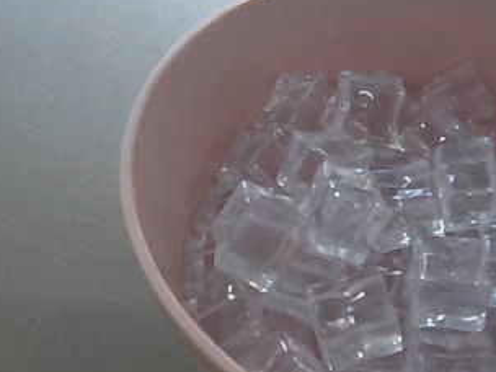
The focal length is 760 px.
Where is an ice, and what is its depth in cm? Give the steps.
Location: (354, 314)
Edges: (315, 332), (394, 308)
Apparent size = √((394 - 315)² + (332 - 308)²) = 83 px
Physical size ≈ 2.5 cm
Distance from the camera = focal length · physical size / apparent size = 760 · 2.5 / 83 = 22.9 cm
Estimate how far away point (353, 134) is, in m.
0.274
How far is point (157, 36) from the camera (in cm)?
40.1
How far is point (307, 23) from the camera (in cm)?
27.8
